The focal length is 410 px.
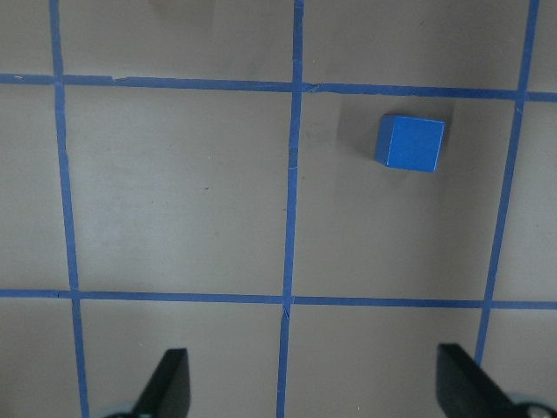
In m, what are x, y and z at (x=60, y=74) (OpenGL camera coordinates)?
(-0.225, 0.139, -0.417)

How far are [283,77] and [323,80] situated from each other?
41mm

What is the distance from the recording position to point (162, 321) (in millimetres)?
485

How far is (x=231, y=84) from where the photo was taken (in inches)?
16.63

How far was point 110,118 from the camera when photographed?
42.8 cm

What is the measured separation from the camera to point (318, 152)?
1.442 ft

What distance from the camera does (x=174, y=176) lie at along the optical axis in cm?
44.4

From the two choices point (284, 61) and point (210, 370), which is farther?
point (210, 370)

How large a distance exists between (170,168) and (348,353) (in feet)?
1.002

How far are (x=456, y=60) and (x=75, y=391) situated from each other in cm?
58.7

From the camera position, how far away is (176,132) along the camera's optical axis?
1.420 feet

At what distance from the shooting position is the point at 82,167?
1.443ft

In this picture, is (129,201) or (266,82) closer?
(266,82)

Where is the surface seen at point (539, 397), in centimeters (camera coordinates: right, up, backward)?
(33.6, -24.2, -51.4)

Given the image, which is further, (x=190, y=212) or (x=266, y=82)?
(x=190, y=212)

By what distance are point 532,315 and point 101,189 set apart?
1.725 feet

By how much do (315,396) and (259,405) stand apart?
0.235ft

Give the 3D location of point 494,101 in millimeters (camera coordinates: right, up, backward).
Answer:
(231, 115, -428)

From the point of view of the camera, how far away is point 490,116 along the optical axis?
1.418ft

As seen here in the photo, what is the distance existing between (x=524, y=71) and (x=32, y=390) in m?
0.680

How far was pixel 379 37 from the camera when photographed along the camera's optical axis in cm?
41.3
